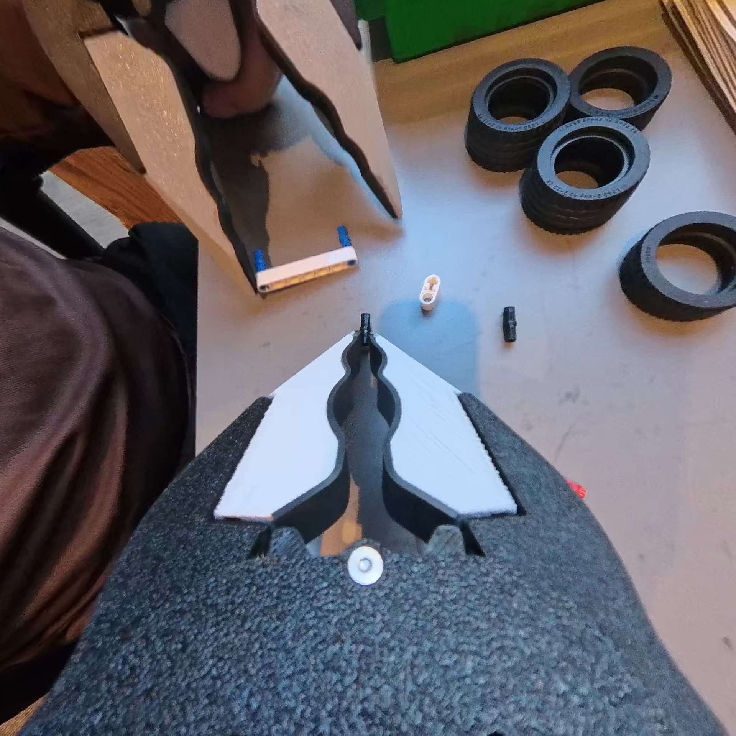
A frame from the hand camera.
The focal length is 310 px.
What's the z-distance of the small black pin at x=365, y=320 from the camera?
About 150 mm
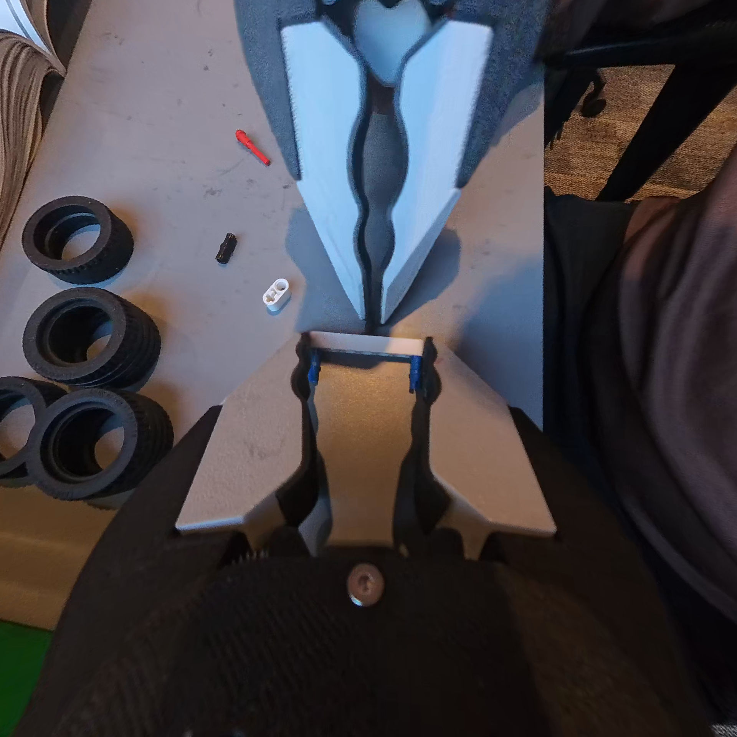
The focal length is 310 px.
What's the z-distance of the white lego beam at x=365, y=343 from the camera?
About 146 mm
